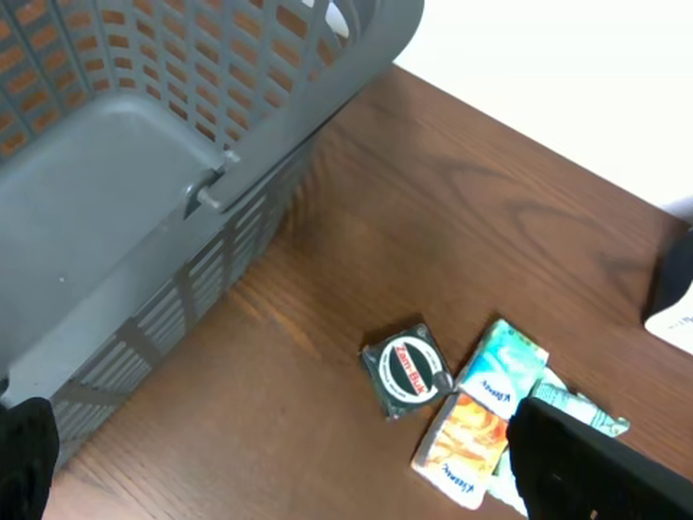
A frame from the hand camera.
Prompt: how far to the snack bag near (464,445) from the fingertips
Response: 33.8 centimetres.

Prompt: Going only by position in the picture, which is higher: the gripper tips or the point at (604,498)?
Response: The gripper tips.

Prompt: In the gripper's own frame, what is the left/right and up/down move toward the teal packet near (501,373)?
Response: 19.0 centimetres to the right, 19.0 centimetres down.

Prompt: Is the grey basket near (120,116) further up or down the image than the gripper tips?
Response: Up.

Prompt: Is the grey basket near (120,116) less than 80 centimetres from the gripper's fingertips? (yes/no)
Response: Yes.

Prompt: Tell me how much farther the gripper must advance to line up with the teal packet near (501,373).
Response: 24.6 centimetres.

